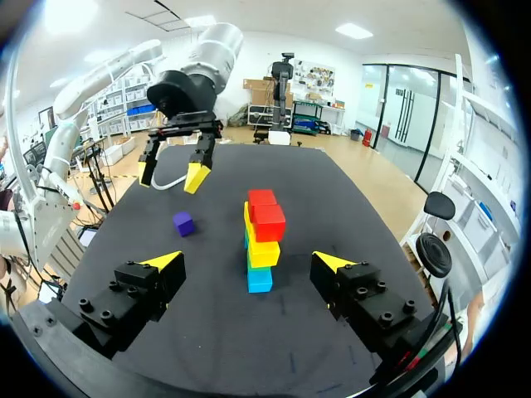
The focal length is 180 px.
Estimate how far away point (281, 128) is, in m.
2.570
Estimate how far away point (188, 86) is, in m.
0.190
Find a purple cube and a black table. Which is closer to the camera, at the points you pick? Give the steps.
Purple cube: pixel (183, 222), depth: about 28.7 cm
Black table: pixel (357, 200), depth: about 42.2 cm
Compare the depths: 28.7 < 42.2
Closer to the camera: purple cube
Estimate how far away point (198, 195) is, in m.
0.405
